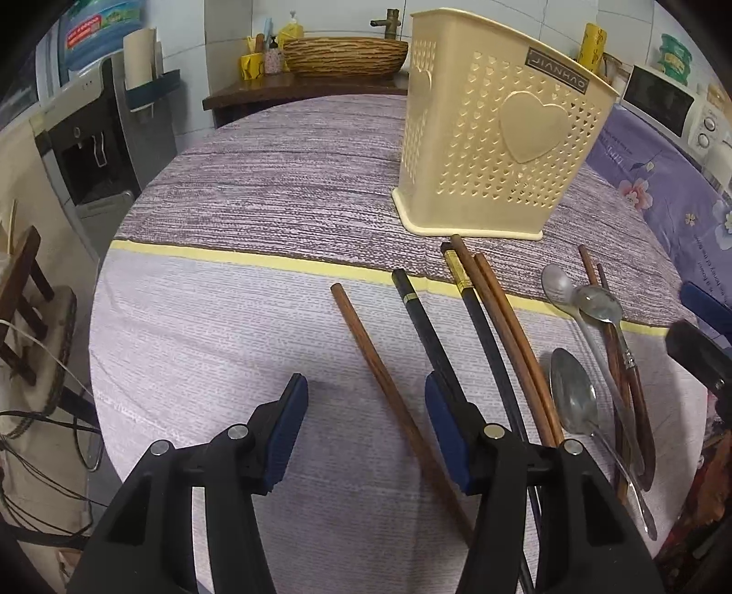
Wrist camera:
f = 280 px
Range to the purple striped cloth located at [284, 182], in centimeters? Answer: It's 22.6 centimeters away.
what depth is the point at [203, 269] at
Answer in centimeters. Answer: Approximately 16.4 centimeters.
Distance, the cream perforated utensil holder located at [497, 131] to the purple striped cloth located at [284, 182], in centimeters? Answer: Close to 18.0 centimeters.
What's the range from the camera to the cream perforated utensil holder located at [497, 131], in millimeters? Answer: Roughly 129 millimeters.
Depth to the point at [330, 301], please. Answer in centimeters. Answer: The point at [330, 301] sits about 15.6 centimeters away.
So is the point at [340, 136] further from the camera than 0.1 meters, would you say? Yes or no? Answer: yes
